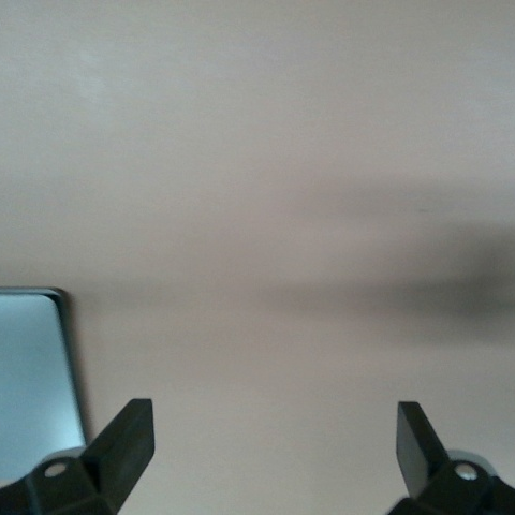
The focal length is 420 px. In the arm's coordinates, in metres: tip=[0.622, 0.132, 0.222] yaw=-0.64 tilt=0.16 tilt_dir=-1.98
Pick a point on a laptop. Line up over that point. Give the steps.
Laptop: at (9, 370)
Where the gripper would land: (282, 257)
Offset right in the image: about -0.265 m
Offset up in the image: about -0.105 m
Image right, in the arm's axes = (cos(yaw), sin(yaw)) = (cos(-0.64), sin(-0.64)) = (0.802, -0.597)
Image up, in the arm's axes = (-sin(yaw), cos(yaw)) = (0.597, 0.802)
Move = offset right * image right + offset up * image up = -0.265 * (0.802, -0.597) + (-0.105) * (0.597, 0.802) = (-0.275, 0.074) m
Goal = tip + move = (0.622, 0.132) + (-0.275, 0.074) = (0.347, 0.206) m
Length of the move = sqrt((-0.275)^2 + 0.074^2) = 0.285 m
Already lined up (within 0.02 m)? 0.285 >= 0.02, so no
